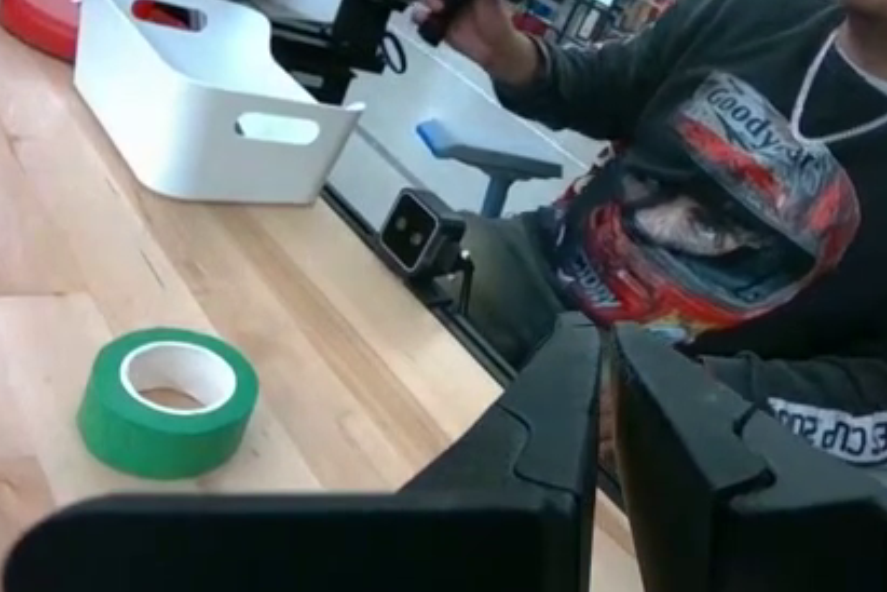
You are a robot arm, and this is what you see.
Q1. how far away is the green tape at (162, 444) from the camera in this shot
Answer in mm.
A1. Somewhere near 253 millimeters.

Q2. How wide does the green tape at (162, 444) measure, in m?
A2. 0.058 meters, roughly.

